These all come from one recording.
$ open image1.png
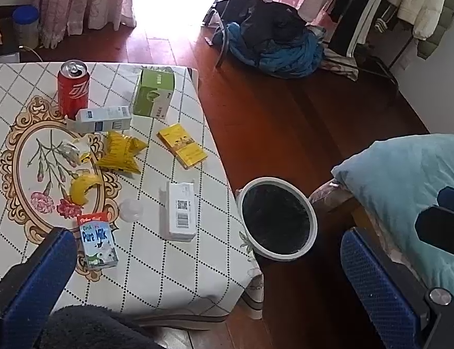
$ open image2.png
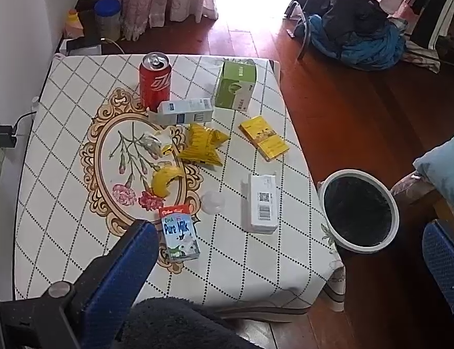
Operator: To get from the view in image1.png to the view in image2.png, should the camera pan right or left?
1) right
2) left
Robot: 2
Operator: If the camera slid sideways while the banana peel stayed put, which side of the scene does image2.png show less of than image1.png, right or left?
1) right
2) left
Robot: 1
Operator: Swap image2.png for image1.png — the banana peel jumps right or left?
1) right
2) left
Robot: 2
